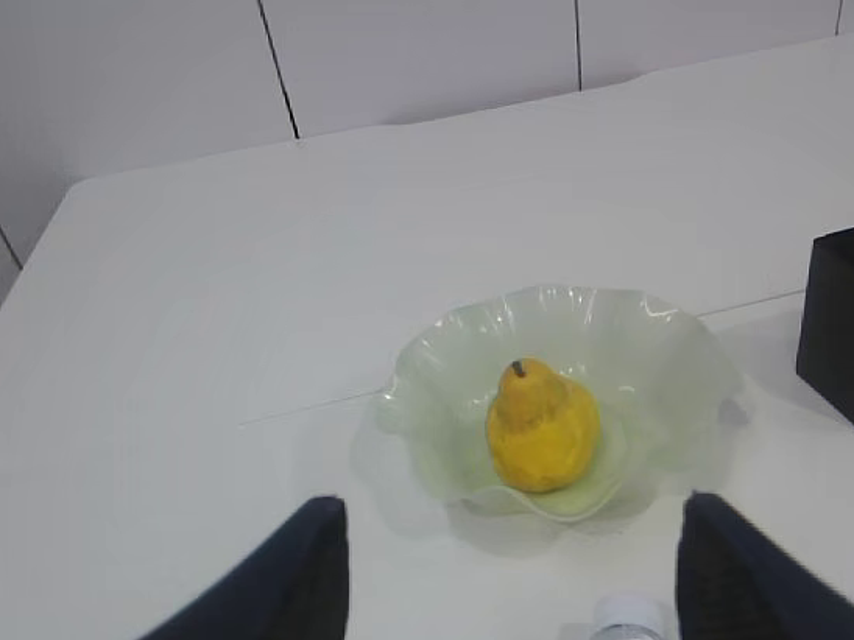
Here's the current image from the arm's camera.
Query: How far does the camera sit from the yellow pear? Measure in inches. Just the number.
Result: 17.0
Query: Camera view: the yellow pear left or right of the gripper?
Result: right
